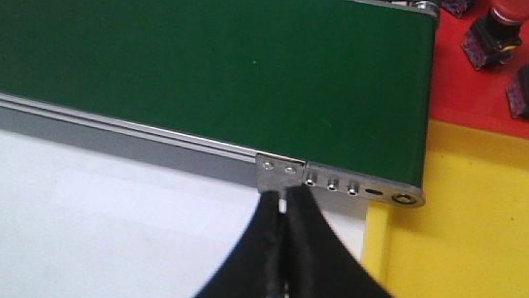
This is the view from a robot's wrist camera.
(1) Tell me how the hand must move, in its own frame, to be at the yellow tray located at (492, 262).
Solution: Right by 149 mm, down by 165 mm, forward by 189 mm.
